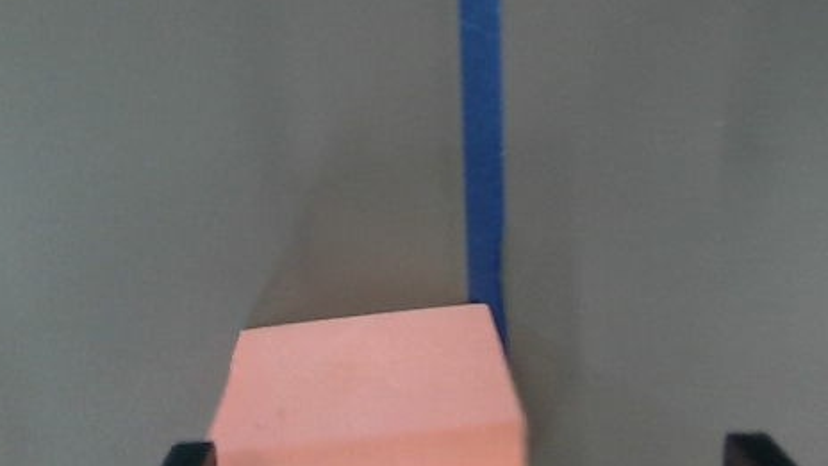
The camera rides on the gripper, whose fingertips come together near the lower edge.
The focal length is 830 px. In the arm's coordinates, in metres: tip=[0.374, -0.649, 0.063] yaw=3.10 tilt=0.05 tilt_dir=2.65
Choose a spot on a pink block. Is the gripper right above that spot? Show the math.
Pink block: at (370, 432)
Going straight down, the gripper lands at: (461, 440)
Offset right in the image ≈ -0.018 m
Offset up in the image ≈ 0.002 m
Image right, in the arm's axes = (cos(yaw), sin(yaw)) = (cos(3.10), sin(3.10)) = (-0.999, 0.042)
Image up, in the arm's axes = (-sin(yaw), cos(yaw)) = (-0.042, -0.999)
Move = offset right × image right + offset up × image up = -0.018 × (-0.999, 0.042) + 0.002 × (-0.042, -0.999) = (0.018, -0.003) m
New position = tip + move = (0.374, -0.649) + (0.018, -0.003) = (0.392, -0.652) m
Length of the move = √(0.018² + (-0.003)²) = 0.018 m
Lined up (within 0.02 m)? 0.018 < 0.02, so yes
